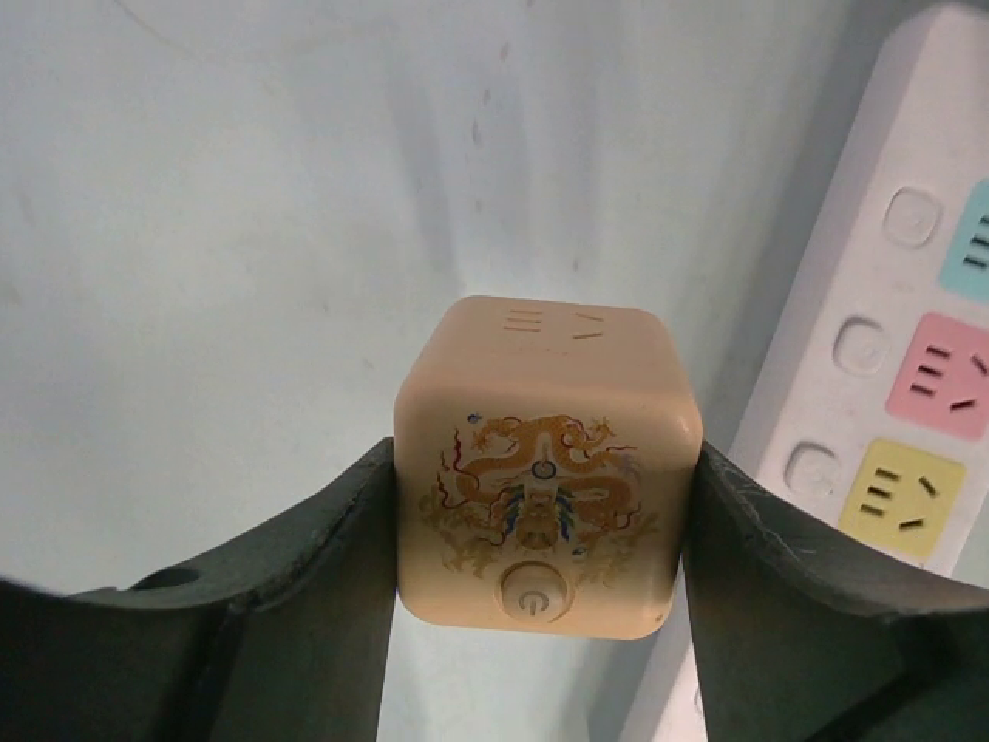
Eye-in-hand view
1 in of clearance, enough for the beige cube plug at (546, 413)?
nope
